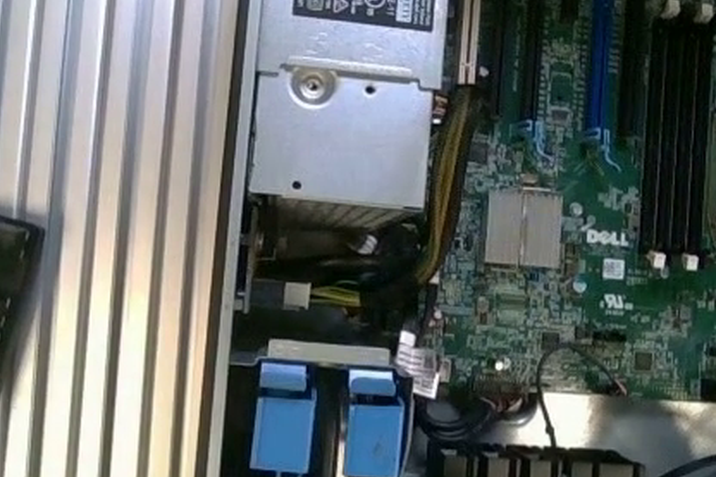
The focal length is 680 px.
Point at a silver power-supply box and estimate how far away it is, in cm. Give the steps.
Position in the image: (353, 18)
Endpoints: (262, 17), (444, 30)
Size in the image = sqrt((444 - 262)^2 + (30 - 17)^2) = 182 px
Physical size ≈ 6.4 cm
Depth = focal length * physical size / size in the image = 680 * 6.4 / 182 = 23.9 cm
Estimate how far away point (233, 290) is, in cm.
22.9
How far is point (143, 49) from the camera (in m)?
0.40
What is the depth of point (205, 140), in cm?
40.1
